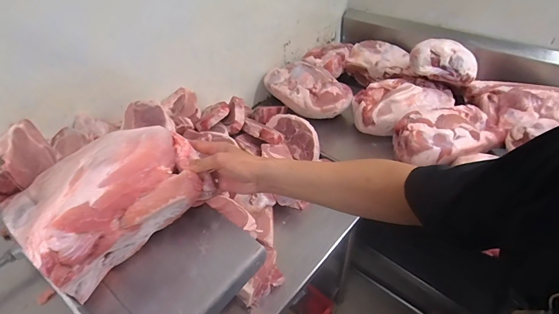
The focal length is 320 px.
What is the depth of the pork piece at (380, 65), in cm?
134.0
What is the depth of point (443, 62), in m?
1.014
